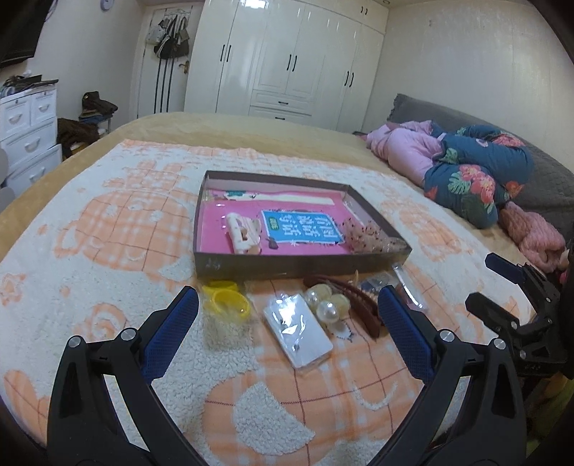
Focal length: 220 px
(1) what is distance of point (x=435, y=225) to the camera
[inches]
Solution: Close to 19.1in.
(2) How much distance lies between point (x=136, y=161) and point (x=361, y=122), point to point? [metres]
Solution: Roughly 3.031m.
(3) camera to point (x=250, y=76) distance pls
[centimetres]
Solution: Looks like 212.7cm.
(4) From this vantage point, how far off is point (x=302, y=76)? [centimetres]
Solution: Somewhere near 225.2cm.
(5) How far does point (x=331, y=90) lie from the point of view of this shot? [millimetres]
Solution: About 2417mm.
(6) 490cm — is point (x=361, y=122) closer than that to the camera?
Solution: yes
